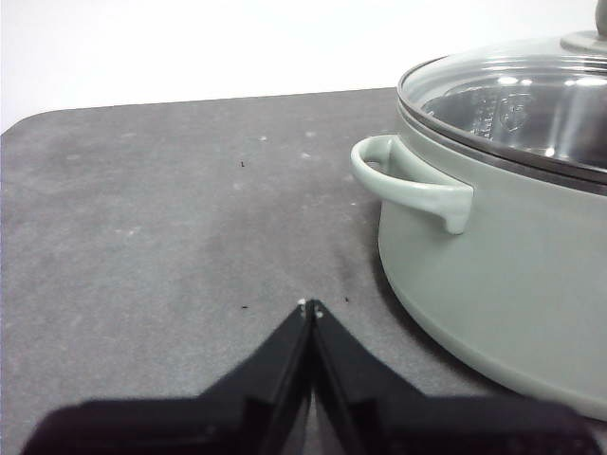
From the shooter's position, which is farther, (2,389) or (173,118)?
(173,118)

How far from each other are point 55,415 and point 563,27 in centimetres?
93.3

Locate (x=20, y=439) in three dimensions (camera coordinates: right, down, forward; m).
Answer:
(-0.152, 0.111, 0.224)

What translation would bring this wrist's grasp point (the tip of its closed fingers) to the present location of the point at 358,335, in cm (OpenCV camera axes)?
(3.1, 4.2, 14.5)

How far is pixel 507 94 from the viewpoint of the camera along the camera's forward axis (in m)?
0.328

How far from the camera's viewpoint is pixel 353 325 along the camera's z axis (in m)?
0.285

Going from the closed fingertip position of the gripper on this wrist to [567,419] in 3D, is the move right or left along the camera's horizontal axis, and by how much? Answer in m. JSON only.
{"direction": "right", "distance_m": 0.032}

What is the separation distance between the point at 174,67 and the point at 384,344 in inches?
23.99

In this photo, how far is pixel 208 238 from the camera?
37.6 centimetres

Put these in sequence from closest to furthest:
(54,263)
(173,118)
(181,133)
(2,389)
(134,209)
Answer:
(2,389), (54,263), (134,209), (181,133), (173,118)

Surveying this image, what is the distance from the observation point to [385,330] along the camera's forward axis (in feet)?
0.921

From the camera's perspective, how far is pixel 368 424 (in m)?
0.060

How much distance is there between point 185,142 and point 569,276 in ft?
1.631

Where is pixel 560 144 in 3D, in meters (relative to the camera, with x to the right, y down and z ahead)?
(0.199, -0.067, 0.345)

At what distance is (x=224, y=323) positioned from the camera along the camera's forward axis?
0.290 m

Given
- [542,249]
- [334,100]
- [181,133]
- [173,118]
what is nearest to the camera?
[542,249]

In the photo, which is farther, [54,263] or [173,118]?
[173,118]

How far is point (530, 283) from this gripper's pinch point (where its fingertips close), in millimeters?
107

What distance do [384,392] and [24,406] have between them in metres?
0.248

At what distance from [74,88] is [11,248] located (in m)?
0.426

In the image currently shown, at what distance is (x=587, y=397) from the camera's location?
191mm

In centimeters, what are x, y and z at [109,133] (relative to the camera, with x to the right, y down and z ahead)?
(-28.2, -13.3, 60.7)

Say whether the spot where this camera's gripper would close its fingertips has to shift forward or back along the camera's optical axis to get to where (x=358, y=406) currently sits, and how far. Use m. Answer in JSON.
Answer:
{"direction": "back", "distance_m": 0.064}

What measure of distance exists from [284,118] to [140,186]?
25.4 cm

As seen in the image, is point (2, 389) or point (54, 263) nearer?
point (2, 389)

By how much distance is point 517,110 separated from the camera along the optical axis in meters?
0.334

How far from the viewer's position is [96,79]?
0.696 m
